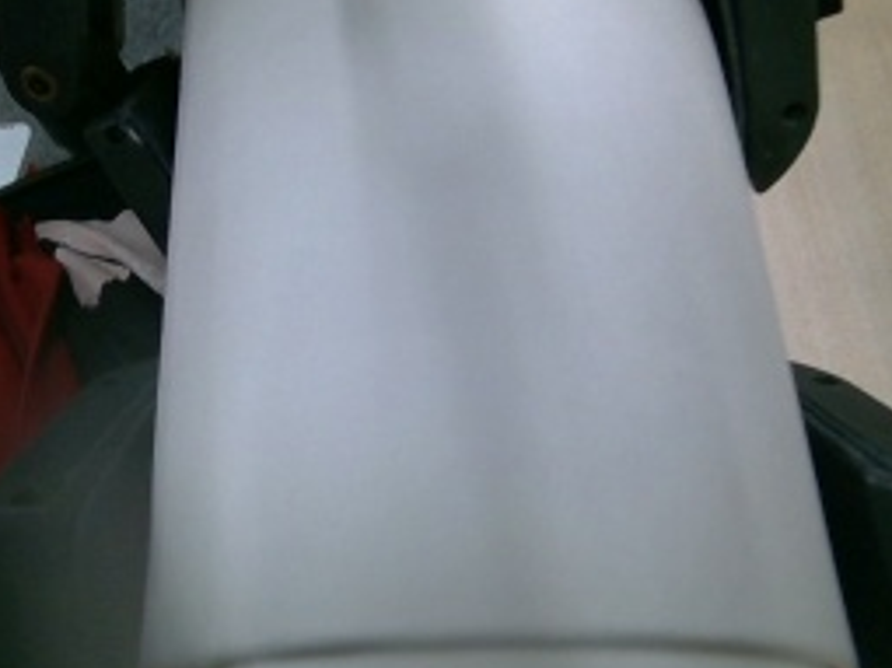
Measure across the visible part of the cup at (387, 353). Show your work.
True size ≈ 5.8 cm
Opposite edges: (162, 353), (785, 353)
Apparent size = 785 - 162 = 623 px
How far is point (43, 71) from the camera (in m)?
0.099
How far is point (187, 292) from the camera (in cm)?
7.0
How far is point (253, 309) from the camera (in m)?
0.064
